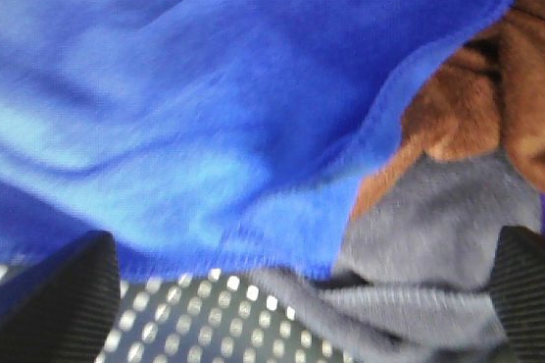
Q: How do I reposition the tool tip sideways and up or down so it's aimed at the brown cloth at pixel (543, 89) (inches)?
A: 3.2 in to the right and 1.2 in up
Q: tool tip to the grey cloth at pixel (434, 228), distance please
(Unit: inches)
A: about 3.3 in
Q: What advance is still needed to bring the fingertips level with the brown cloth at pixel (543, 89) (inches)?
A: about 2.2 in
